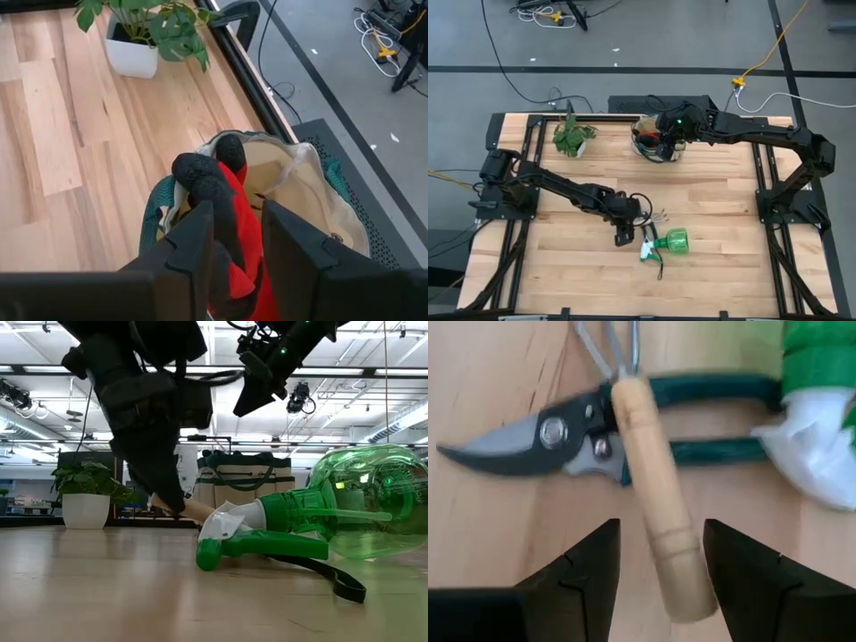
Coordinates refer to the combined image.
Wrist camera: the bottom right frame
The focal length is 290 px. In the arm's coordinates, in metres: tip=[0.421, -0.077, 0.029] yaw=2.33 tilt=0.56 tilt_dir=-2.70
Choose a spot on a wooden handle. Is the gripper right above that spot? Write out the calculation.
Wooden handle: pixel (657, 522)
Spot straight below the gripper: (664, 534)
Gap right in the picture: about -0.006 m
Gap up in the picture: about 0.003 m
Picture right, in the arm's axes = (cos(yaw), sin(yaw)) = (cos(2.33), sin(2.33)) = (-0.688, 0.725)
Picture up, in the arm's axes = (-sin(yaw), cos(yaw)) = (-0.725, -0.688)
Move = gap right * picture right + gap up * picture up = -0.006 * (-0.688, 0.725) + 0.003 * (-0.725, -0.688) = (0.002, -0.006) m
Target = tip + move = (0.421, -0.077) + (0.002, -0.006) = (0.423, -0.083) m
Length of the move = sqrt(0.002^2 + (-0.006)^2) = 0.006 m
Lined up (within 0.02 m)? 0.006 < 0.02, so yes
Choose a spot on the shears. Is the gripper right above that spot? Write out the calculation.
Shears: pixel (565, 441)
Spot straight below the gripper: (664, 534)
Gap right in the picture: about -0.040 m
Gap up in the picture: about 0.041 m
Picture right, in the arm's axes = (cos(yaw), sin(yaw)) = (cos(2.33), sin(2.33)) = (-0.688, 0.725)
Picture up, in the arm's axes = (-sin(yaw), cos(yaw)) = (-0.725, -0.688)
Move = gap right * picture right + gap up * picture up = -0.040 * (-0.688, 0.725) + 0.041 * (-0.725, -0.688) = (-0.002, -0.057) m
Target = tip + move = (0.421, -0.077) + (-0.002, -0.057) = (0.419, -0.134) m
Length of the move = sqrt((-0.002)^2 + (-0.057)^2) = 0.057 m
Lined up (within 0.02 m)? 0.057 >= 0.02, so no
